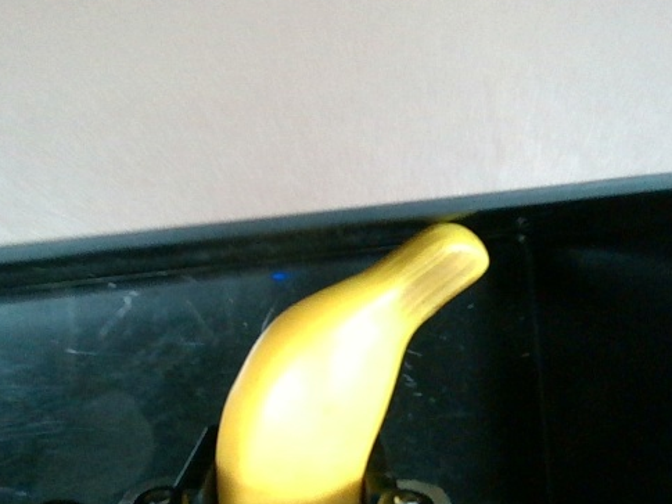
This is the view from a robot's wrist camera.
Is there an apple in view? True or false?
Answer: false
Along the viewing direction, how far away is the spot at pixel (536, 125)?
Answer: approximately 0.223 m
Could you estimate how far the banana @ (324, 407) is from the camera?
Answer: approximately 0.124 m
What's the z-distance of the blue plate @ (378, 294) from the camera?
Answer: blue plate not visible
